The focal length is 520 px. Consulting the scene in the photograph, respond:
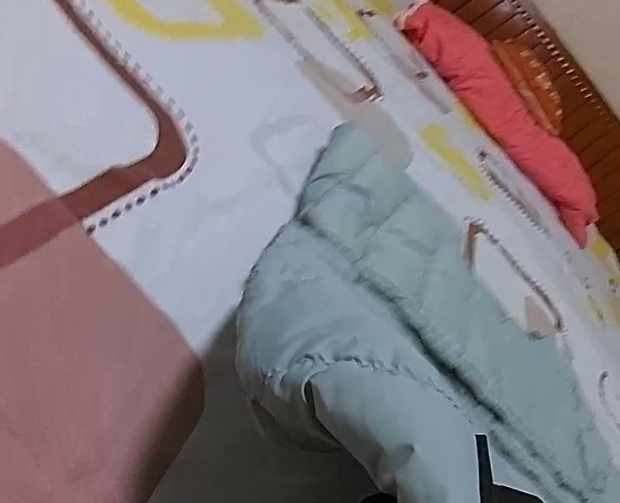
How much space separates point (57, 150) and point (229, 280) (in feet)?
0.413

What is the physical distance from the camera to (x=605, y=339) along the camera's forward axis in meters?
0.968

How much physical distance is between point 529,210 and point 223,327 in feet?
3.367

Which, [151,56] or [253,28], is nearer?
[151,56]

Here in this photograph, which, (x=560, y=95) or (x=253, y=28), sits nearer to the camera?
(x=253, y=28)

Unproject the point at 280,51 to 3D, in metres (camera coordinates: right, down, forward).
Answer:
(-0.045, -0.231, 0.581)

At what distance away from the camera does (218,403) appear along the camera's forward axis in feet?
0.791

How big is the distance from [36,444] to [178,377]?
81 millimetres

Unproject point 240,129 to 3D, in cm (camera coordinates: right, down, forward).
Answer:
(-5.8, -9.7, 41.0)

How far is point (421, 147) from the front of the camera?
782 millimetres

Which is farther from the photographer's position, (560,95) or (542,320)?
(560,95)

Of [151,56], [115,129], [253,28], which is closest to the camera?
[115,129]

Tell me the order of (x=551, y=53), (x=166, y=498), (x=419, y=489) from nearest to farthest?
(x=419, y=489), (x=166, y=498), (x=551, y=53)

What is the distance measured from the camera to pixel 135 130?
1.038 ft

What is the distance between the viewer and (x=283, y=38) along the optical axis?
62.2 cm

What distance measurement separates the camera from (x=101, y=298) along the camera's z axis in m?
0.233

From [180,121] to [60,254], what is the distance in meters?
0.156

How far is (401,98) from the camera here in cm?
88.7

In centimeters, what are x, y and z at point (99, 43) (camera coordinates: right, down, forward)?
(-15.9, -15.1, 33.8)

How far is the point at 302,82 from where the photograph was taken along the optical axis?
0.577m

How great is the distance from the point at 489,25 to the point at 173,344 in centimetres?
187.8

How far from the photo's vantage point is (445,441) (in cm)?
9.0

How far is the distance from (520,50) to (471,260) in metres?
1.163
